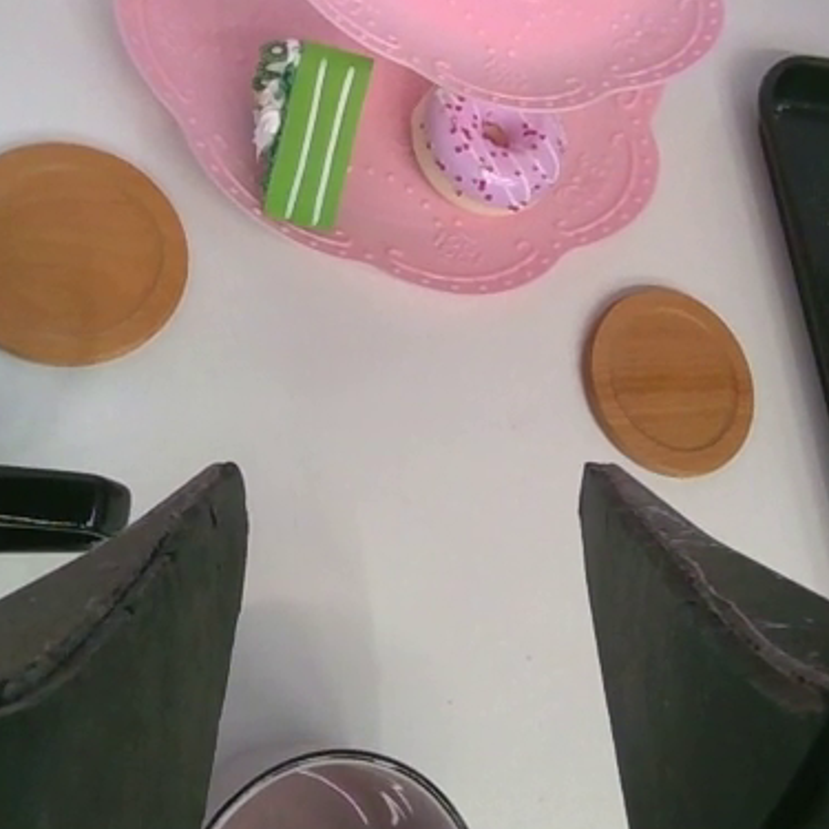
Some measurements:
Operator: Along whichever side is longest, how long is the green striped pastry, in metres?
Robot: Estimated 0.069 metres.
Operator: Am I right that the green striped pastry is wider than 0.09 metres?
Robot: no
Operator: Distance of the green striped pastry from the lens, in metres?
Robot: 0.370 metres or so.
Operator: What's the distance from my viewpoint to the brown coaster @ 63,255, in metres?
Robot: It's about 0.359 metres away.
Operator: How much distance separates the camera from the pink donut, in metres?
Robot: That's 0.404 metres.
